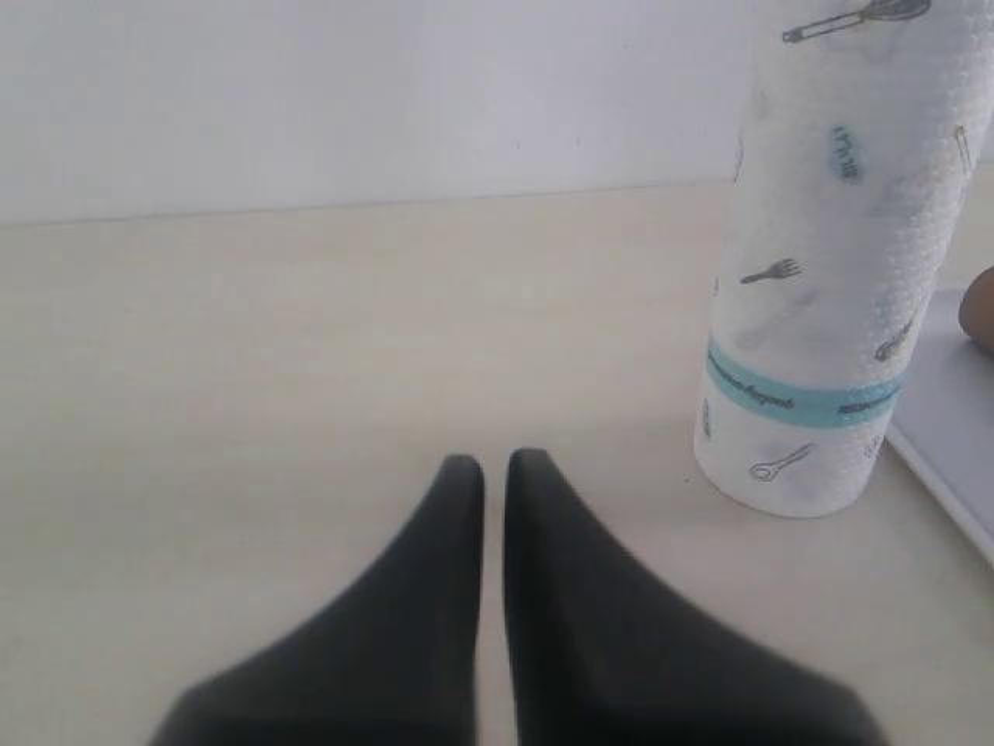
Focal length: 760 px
**Question:** can u tell if the roll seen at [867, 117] is left or right of gripper
**Answer:** Should be right.

**Question:** How far in front of the end effector tip, along its axis, is the roll? Roughly is fine.
**Answer:** 16 cm ahead.

**Question:** wrist cam: the roll above or below the jaws' center line, how far
Roughly is fine.
**Answer:** Just 5 cm up.

